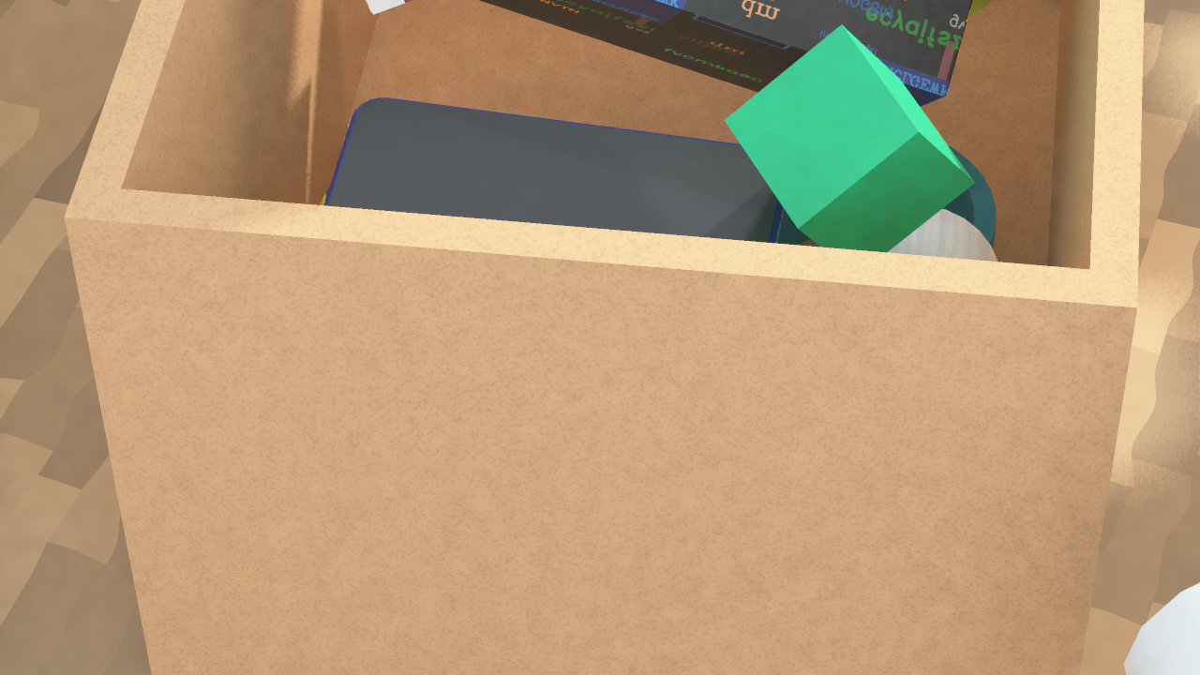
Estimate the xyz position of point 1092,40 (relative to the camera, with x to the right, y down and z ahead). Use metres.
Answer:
(0.152, -0.091, 0.972)

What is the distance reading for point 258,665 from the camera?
1032 mm

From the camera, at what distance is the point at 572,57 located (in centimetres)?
126.0

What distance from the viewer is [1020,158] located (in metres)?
1.216

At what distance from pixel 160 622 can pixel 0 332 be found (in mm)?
188

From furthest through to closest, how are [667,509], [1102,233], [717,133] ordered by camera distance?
[717,133]
[667,509]
[1102,233]

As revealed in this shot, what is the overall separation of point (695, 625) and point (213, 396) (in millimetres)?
169

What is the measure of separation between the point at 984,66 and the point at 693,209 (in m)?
0.291

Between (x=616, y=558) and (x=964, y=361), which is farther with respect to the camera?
(x=616, y=558)

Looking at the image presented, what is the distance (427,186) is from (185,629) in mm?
164

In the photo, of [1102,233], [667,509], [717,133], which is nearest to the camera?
[1102,233]

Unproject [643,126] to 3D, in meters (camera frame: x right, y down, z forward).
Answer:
(0.017, -0.082, 1.232)

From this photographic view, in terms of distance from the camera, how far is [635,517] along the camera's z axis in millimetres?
952

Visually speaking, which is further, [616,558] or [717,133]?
[717,133]

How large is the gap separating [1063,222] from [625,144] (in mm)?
160

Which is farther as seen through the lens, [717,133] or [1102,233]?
[717,133]

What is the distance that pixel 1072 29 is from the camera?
3.739ft

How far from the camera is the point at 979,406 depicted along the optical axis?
2.942 ft

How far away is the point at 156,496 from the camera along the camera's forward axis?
0.975m

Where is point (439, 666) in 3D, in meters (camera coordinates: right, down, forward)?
(-0.052, 0.106, 1.019)

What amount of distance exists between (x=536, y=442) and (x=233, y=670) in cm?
16.4

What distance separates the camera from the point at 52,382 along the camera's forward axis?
3.762ft

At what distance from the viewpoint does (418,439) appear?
0.939 m
